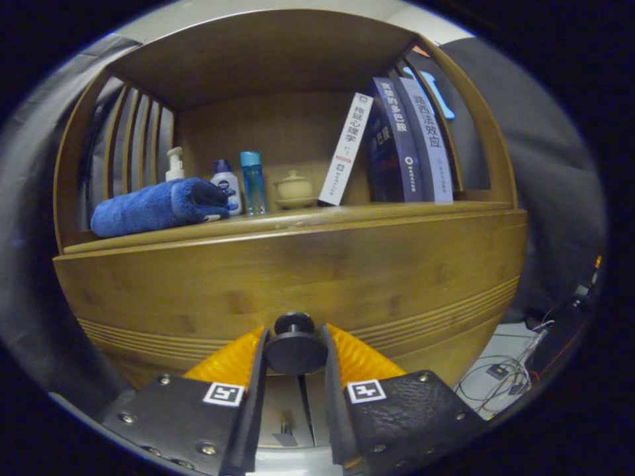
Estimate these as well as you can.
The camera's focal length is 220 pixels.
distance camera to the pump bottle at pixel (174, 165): 34.8cm
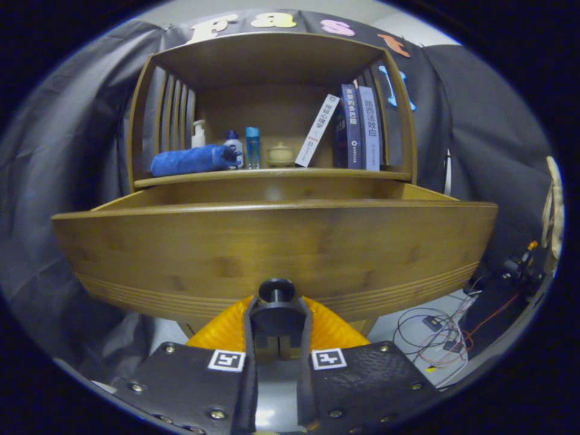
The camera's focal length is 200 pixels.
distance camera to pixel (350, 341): 7.9cm
